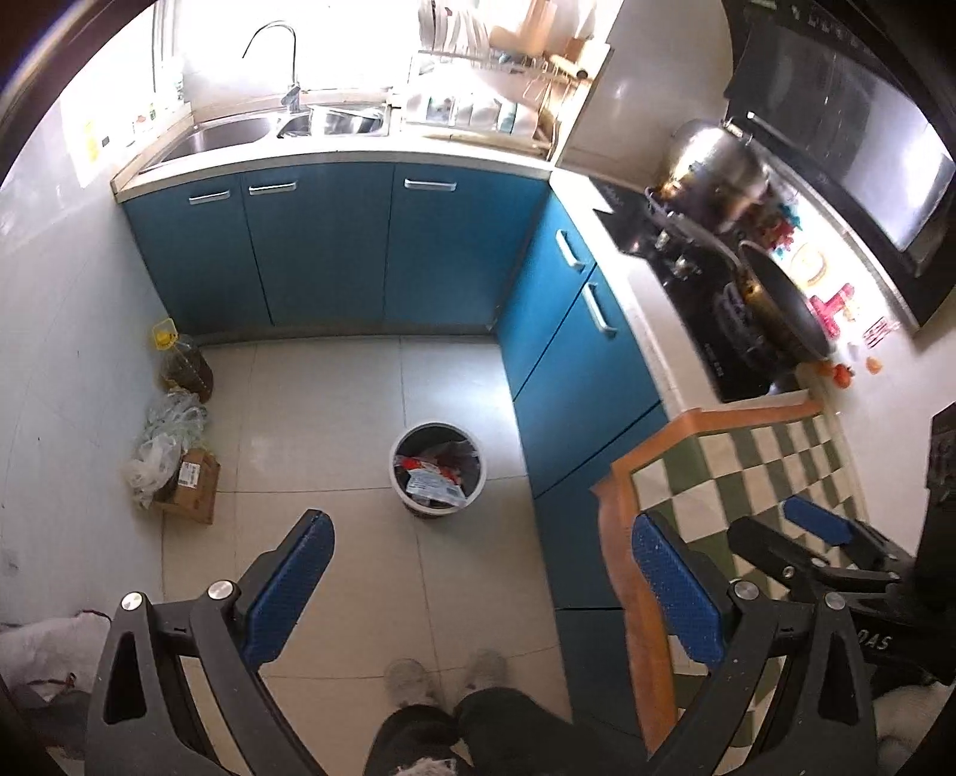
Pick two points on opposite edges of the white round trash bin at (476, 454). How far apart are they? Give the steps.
Actual span ≈ 24.9 cm
Opposite edges: (415, 426), (458, 511)
Span in the image = √((458 − 415)² + (511 − 426)²) = 95 px
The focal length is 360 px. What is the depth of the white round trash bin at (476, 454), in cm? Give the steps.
Distance from the camera = focal length × actual span / span in the image = 360 × 24.9 / 95 = 94.4 cm
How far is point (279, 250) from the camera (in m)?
0.865
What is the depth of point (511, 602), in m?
1.002
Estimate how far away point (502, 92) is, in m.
0.735
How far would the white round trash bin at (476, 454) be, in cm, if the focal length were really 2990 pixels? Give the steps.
Distance from the camera = focal length × actual span / span in the image = 2990 × 24.9 / 95 = 783.7 cm
